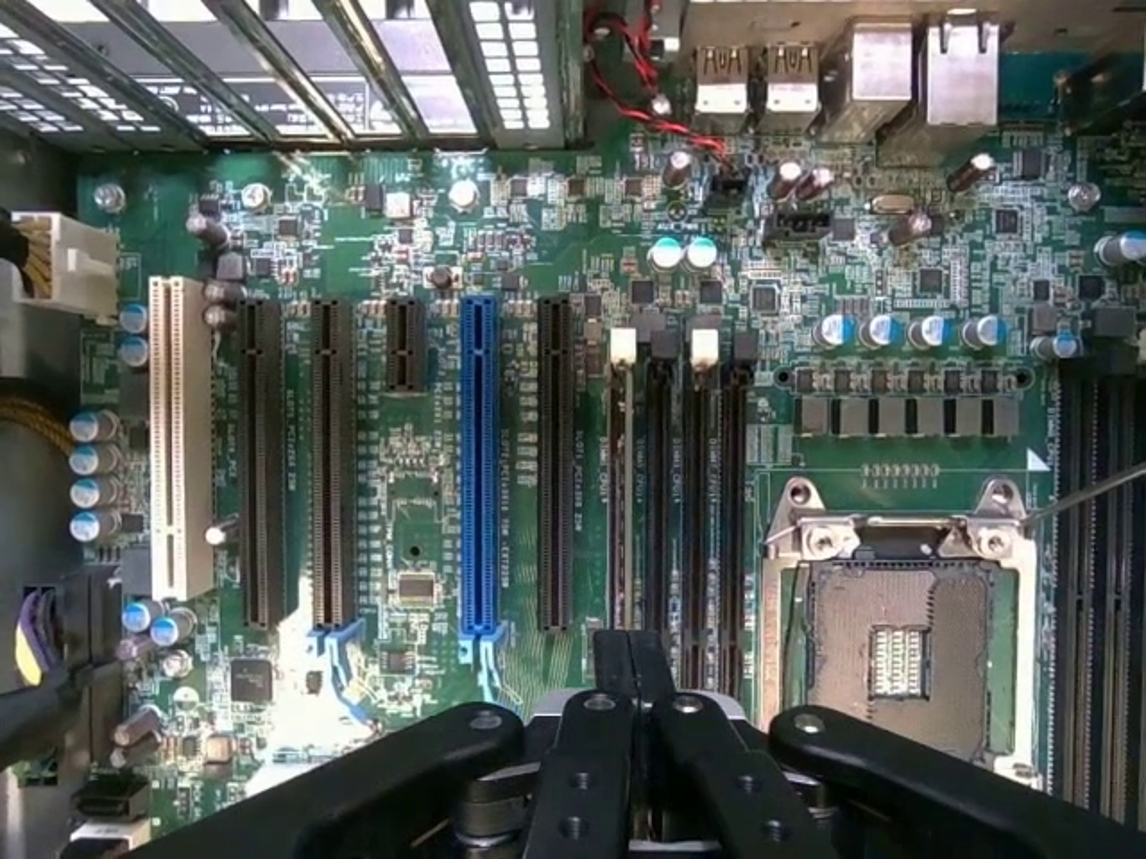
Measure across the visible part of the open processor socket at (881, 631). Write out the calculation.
Physical size ≈ 7.6 cm
Edges: (765, 631), (1035, 631)
Size in pixels = 1035 - 765 = 270 px
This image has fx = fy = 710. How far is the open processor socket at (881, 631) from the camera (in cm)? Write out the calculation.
Distance = focal length · physical size / size in pixels = 710 · 7.6 / 270 = 20.0 cm
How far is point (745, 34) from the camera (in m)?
0.17
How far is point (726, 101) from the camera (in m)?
0.18
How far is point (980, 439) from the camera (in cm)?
19.4
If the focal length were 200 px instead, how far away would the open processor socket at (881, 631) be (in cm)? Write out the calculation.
Distance = focal length · physical size / size in pixels = 200 · 7.6 / 270 = 5.6 cm
